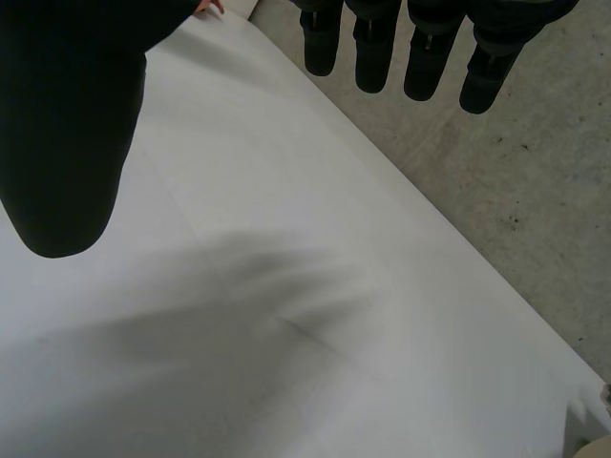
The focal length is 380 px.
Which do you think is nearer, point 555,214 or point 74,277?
point 74,277

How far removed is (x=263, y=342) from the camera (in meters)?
0.200

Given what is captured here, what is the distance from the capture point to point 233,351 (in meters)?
0.184

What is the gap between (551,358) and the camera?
1.514ft

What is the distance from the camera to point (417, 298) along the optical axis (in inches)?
13.59

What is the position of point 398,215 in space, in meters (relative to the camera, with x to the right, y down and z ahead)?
(0.126, -0.014, 0.493)

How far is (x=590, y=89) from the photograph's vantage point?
540mm

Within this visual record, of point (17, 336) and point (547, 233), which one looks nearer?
point (17, 336)

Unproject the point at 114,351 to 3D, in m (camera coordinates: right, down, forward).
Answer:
(-0.076, 0.051, 0.151)

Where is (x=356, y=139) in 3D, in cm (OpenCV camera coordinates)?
(9.8, -15.5, 67.6)

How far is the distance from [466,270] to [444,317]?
18.0 cm

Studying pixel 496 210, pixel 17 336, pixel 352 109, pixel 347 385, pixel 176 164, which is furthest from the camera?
pixel 352 109

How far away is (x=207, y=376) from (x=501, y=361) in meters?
0.310

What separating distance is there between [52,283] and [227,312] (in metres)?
0.082

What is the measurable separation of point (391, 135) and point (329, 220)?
0.442m

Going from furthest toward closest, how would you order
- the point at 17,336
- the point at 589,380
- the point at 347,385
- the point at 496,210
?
the point at 496,210 → the point at 589,380 → the point at 347,385 → the point at 17,336

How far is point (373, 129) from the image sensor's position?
75.4cm

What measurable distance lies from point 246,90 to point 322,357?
15.13 inches

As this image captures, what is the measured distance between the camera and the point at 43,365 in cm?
13.3

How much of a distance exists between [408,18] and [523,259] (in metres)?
0.482

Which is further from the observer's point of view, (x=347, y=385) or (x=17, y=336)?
(x=347, y=385)

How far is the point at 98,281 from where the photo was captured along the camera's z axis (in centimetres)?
17.0

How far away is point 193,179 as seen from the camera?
270 mm
